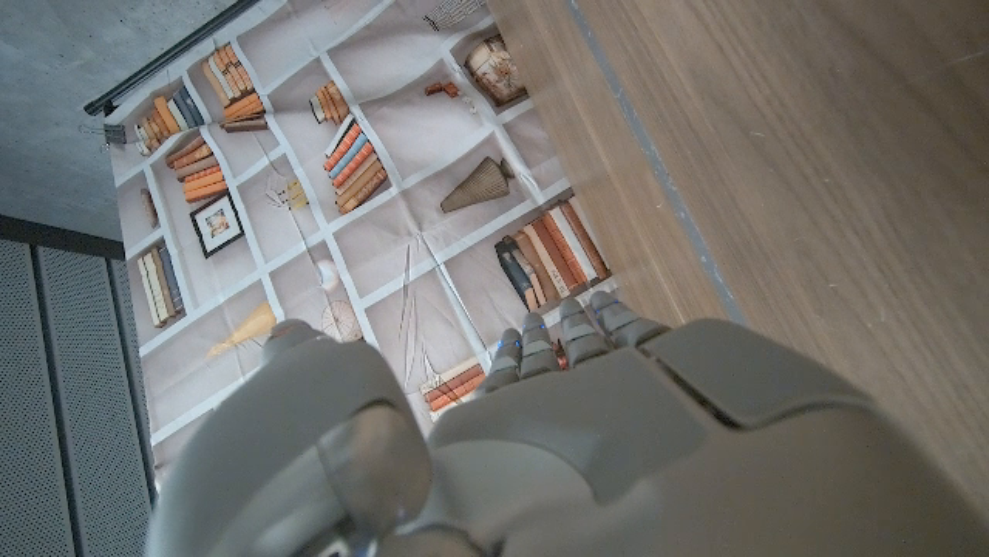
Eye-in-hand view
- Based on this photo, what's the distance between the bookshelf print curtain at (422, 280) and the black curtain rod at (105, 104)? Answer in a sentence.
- distance from the bookshelf print curtain at (422, 280) to the black curtain rod at (105, 104) is roughly 90.8 centimetres
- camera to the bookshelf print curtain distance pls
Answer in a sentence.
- The range from the camera to the bookshelf print curtain is 57.9 centimetres.
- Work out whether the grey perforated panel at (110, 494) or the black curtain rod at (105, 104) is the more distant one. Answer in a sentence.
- Depth comparison of the grey perforated panel at (110, 494) and the black curtain rod at (105, 104): the farther is the grey perforated panel.
